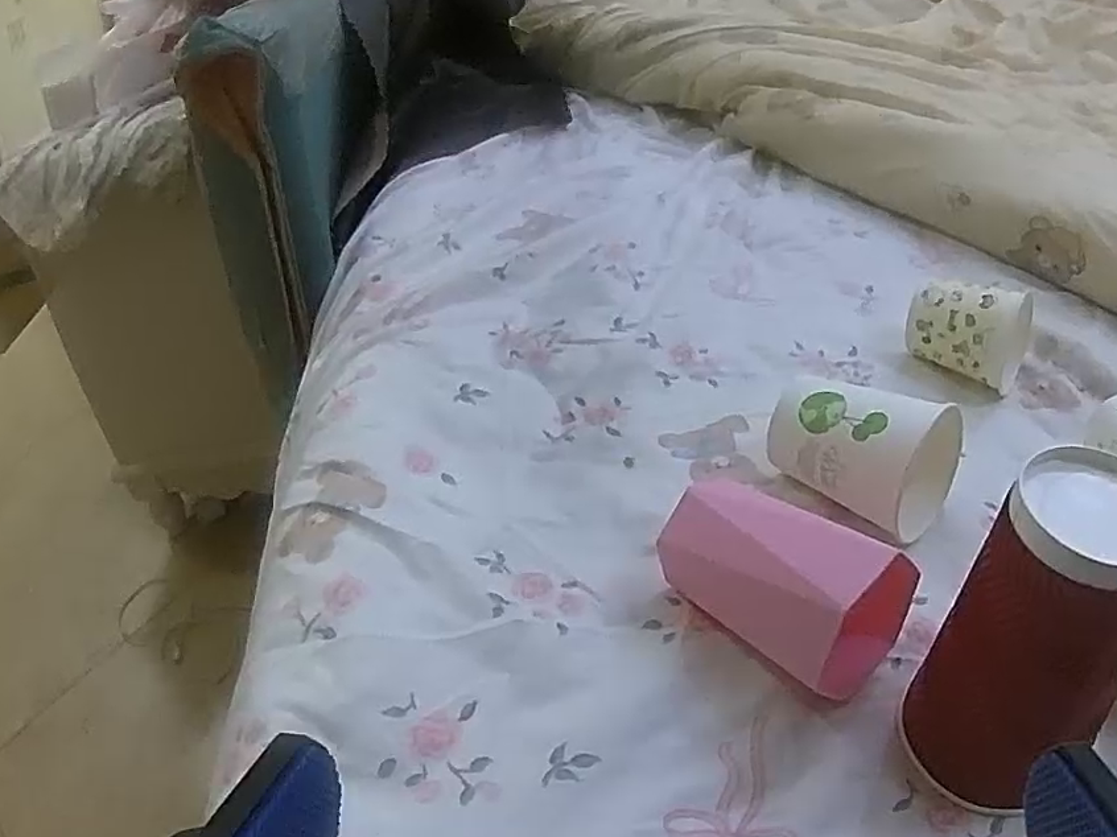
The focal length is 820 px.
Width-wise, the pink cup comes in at 59 mm.
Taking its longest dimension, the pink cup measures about 105 mm.
